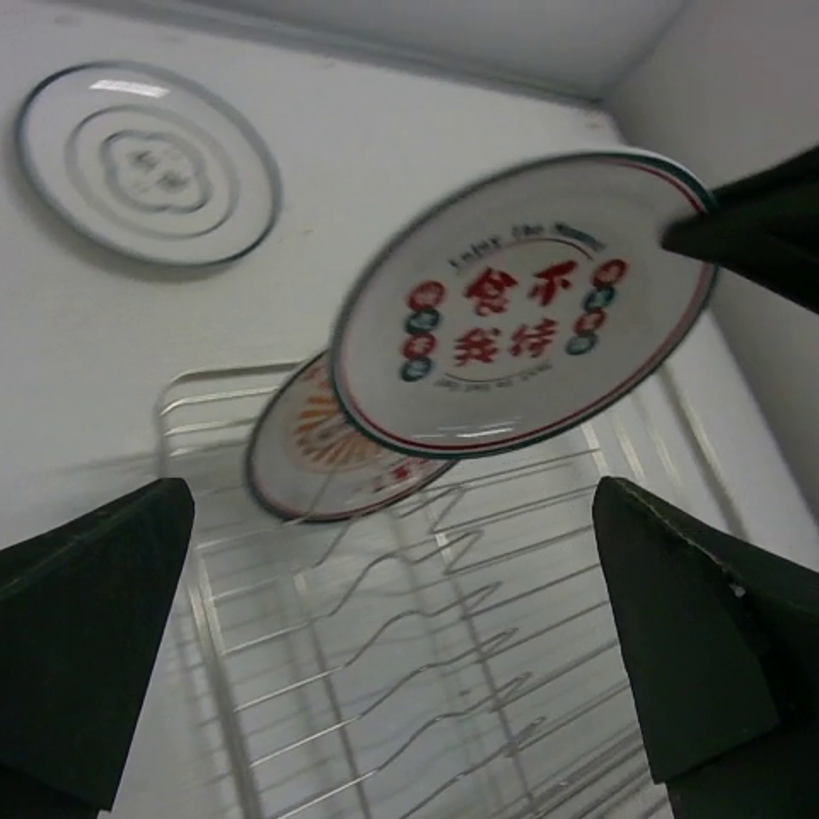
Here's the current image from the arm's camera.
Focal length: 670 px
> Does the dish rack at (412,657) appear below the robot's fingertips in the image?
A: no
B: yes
B
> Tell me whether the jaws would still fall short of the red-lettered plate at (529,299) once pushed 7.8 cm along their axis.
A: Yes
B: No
A
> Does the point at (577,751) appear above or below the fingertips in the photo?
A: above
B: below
B
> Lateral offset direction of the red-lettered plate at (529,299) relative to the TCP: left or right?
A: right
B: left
A
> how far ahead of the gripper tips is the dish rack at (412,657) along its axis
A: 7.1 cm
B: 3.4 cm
A
